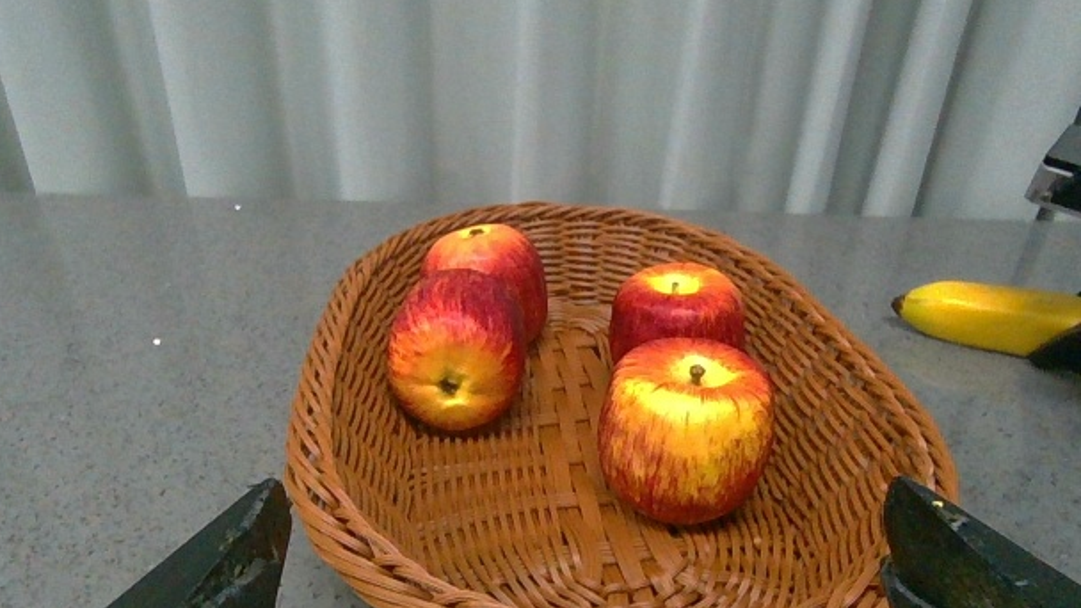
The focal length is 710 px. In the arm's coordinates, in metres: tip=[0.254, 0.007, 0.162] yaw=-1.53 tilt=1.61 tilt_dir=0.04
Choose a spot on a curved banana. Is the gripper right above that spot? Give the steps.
Curved banana: at (1012, 320)
Spot straight below the gripper: below the picture
Offset right in the picture ≈ 0.304 m
Offset up in the picture ≈ 0.305 m
Picture right, in the arm's axes = (cos(yaw), sin(yaw)) = (cos(-1.53), sin(-1.53)) = (0.041, -0.999)
Picture up, in the arm's axes = (-sin(yaw), cos(yaw)) = (0.999, 0.041)
Move = offset right × picture right + offset up × picture up = 0.304 × (0.041, -0.999) + 0.305 × (0.999, 0.041) = (0.317, -0.291) m
Goal = tip + move = (0.254, 0.007) + (0.317, -0.291) = (0.571, -0.284) m
Length of the move = √(0.317² + (-0.291)²) = 0.430 m
Lined up (within 0.02 m)? 0.430 ≥ 0.02, so no
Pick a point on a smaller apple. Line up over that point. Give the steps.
Smaller apple: at (672, 299)
Spot straight below the gripper: below the picture
Offset right in the picture ≈ 0.070 m
Offset up in the picture ≈ 0.223 m
Picture right, in the arm's axes = (cos(yaw), sin(yaw)) = (cos(-1.53), sin(-1.53)) = (0.041, -0.999)
Picture up, in the arm's axes = (-sin(yaw), cos(yaw)) = (0.999, 0.041)
Move = offset right × picture right + offset up × picture up = 0.070 × (0.041, -0.999) + 0.223 × (0.999, 0.041) = (0.226, -0.061) m
Goal = tip + move = (0.254, 0.007) + (0.226, -0.061) = (0.480, -0.054) m
Length of the move = √(0.226² + (-0.061)²) = 0.234 m
Already lined up (within 0.02 m)? 0.234 ≥ 0.02, so no
